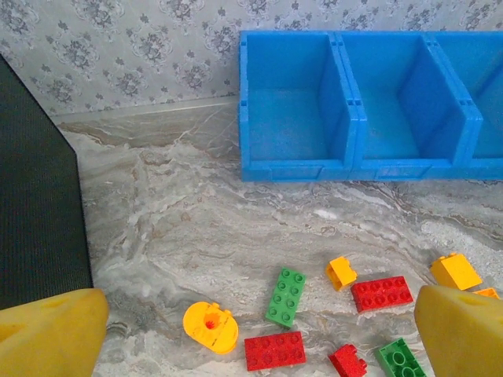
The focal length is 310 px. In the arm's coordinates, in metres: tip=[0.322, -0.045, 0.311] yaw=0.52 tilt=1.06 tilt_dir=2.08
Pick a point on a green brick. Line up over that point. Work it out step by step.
Green brick: at (287, 296)
Spot straight below the gripper: (255, 375)
Error right in the image ≈ 0.037 m
Error up in the image ≈ 0.080 m
Image right, in the arm's axes = (cos(yaw), sin(yaw)) = (cos(0.52), sin(0.52)) = (0.868, 0.497)
Image up, in the arm's axes = (-sin(yaw), cos(yaw)) = (-0.497, 0.868)
Move = error right × image right + error up × image up = 0.037 × (0.868, 0.497) + 0.080 × (-0.497, 0.868) = (-0.008, 0.088) m
Target = tip + move = (0.322, -0.045) + (-0.008, 0.088) = (0.314, 0.043) m
Length of the move = √((-0.008)² + 0.088²) = 0.088 m
Already lined up (within 0.02 m)? 0.088 ≥ 0.02, so no
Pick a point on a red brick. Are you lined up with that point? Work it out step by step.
Red brick: at (273, 350)
Spot straight below the gripper: (255, 375)
Error right in the image ≈ 0.020 m
Error up in the image ≈ 0.022 m
Image right, in the arm's axes = (cos(yaw), sin(yaw)) = (cos(0.52), sin(0.52)) = (0.868, 0.497)
Image up, in the arm's axes = (-sin(yaw), cos(yaw)) = (-0.497, 0.868)
Move = error right × image right + error up × image up = 0.020 × (0.868, 0.497) + 0.022 × (-0.497, 0.868) = (0.006, 0.029) m
Target = tip + move = (0.322, -0.045) + (0.006, 0.029) = (0.328, -0.016) m
Length of the move = √(0.006² + 0.029²) = 0.030 m
Lined up (within 0.02 m)? 0.030 ≥ 0.02, so no
